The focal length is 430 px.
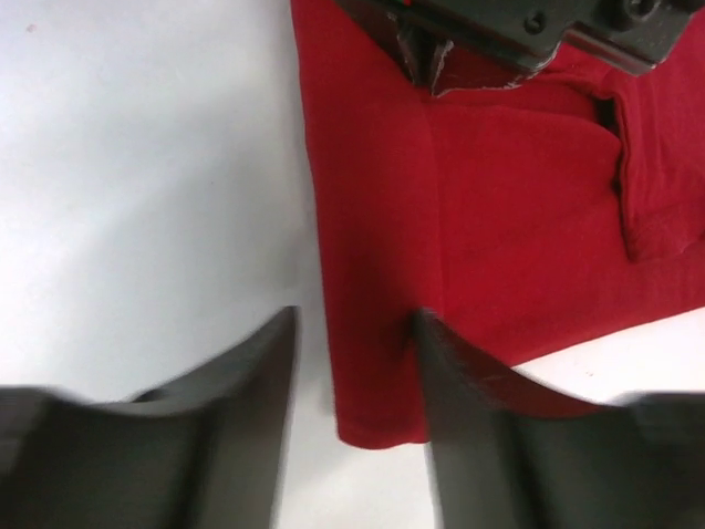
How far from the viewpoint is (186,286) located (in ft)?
0.48

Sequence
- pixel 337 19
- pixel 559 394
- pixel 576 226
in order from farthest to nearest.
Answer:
pixel 576 226 > pixel 337 19 > pixel 559 394

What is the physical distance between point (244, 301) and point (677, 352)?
291mm

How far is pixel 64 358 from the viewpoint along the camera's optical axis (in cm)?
13.2

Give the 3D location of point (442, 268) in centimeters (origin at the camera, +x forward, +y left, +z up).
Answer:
(18.7, -3.9, -0.2)

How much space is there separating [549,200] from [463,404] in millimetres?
162

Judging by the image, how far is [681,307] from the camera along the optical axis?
10.55 inches

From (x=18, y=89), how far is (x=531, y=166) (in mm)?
198

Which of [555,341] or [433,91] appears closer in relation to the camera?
[433,91]

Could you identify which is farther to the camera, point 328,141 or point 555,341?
point 555,341

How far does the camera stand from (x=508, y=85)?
130 mm

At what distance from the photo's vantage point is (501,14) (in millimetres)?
91

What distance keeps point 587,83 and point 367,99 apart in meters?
0.13

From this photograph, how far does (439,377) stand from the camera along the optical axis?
0.10 m

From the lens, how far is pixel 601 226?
22.9cm

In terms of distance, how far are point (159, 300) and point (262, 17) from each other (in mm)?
104

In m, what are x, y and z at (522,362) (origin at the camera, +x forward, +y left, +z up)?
(0.211, -0.084, -0.048)

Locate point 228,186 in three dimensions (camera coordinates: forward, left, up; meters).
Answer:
(0.149, 0.043, 0.027)

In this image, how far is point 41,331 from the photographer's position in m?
0.13

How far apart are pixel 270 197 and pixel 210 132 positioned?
0.096 ft

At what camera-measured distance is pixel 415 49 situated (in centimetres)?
13.9

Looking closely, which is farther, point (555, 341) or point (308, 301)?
point (555, 341)

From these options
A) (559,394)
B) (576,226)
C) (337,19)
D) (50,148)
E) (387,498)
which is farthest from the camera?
(576,226)
